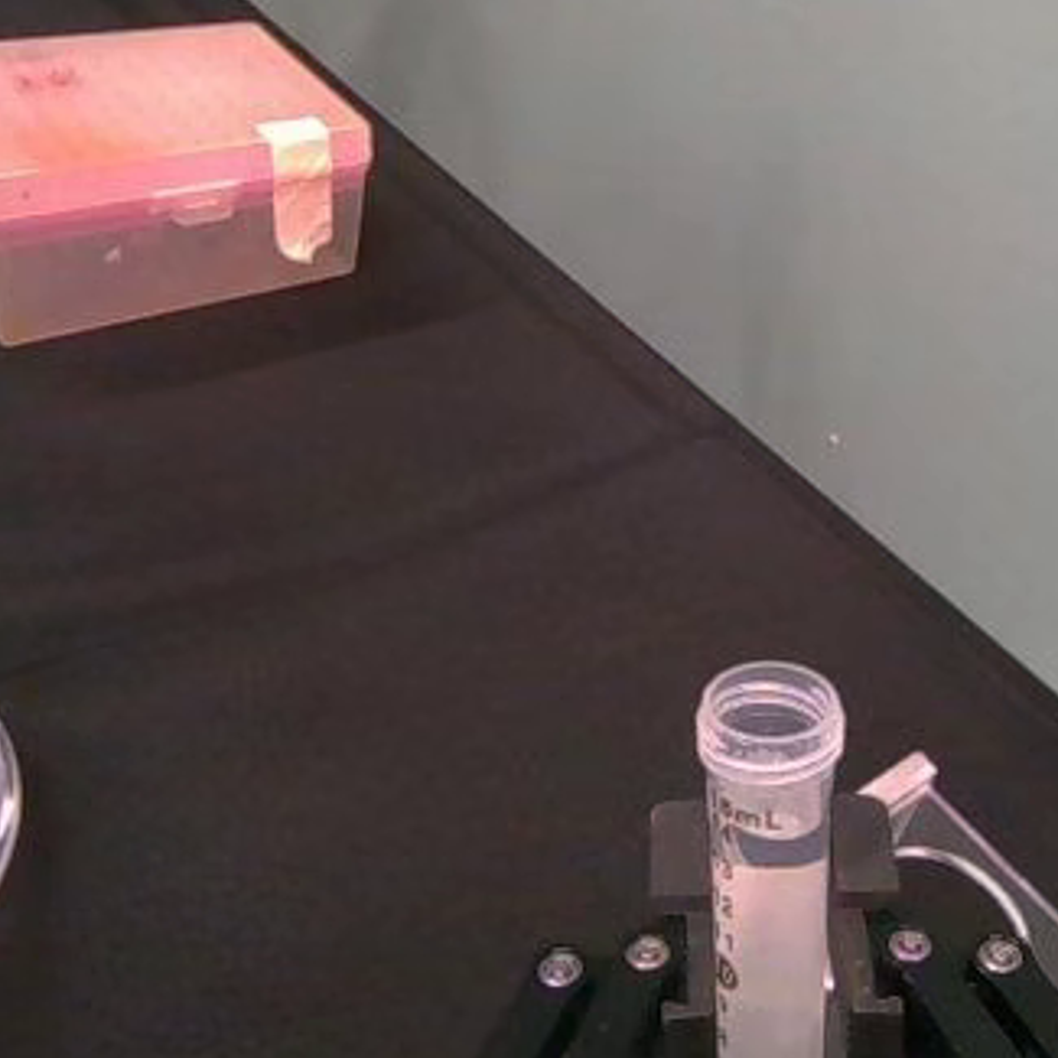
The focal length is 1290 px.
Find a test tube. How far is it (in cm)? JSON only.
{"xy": [769, 727], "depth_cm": 15.1}
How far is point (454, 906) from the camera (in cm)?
26.2
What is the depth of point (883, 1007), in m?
0.133
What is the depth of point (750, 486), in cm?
38.8
